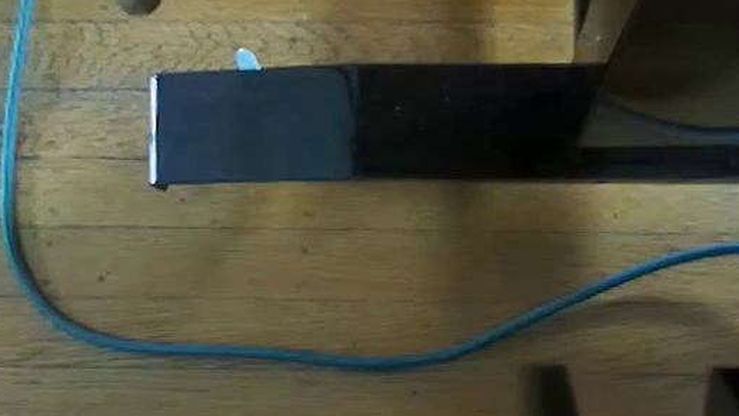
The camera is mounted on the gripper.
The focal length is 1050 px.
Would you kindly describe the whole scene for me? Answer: The view looks down at a floor of wooden boards, with a long black object extending from the right side toward the left. A blue cable runs down the left side and curves across the lower part to the right edge. Dark shapes are partly visible at the bottom right, and the lighting is rather dim.
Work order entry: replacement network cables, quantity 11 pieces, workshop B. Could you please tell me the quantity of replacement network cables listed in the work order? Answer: The work order lists 11 pieces.
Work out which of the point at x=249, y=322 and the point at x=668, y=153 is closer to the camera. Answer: point at x=668, y=153
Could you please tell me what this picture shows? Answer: It shows a wooden floor with a long, dark, glossy object lying across it and a blue cable curving around it.
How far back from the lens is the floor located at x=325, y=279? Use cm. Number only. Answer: 77.2
